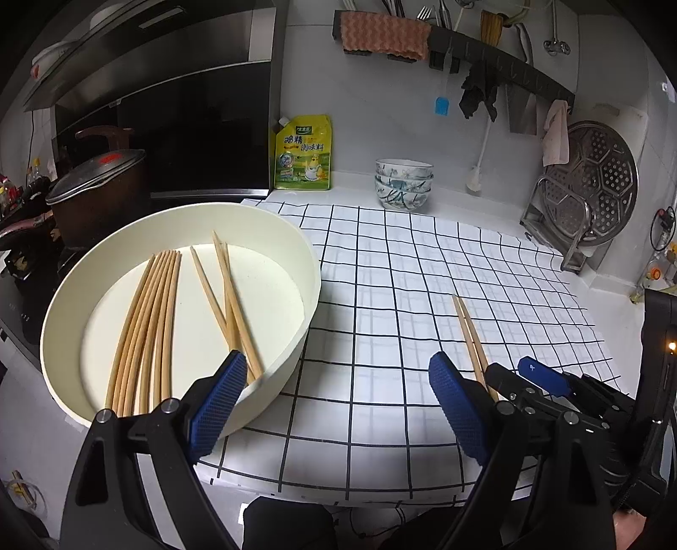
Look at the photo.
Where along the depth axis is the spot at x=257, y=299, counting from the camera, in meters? About 0.26m
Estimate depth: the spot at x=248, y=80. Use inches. About 15in
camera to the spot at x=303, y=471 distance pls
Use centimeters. About 15cm
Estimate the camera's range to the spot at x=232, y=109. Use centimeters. About 41cm
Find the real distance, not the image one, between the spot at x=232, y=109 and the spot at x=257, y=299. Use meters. About 0.43m
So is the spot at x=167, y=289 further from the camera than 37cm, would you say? No
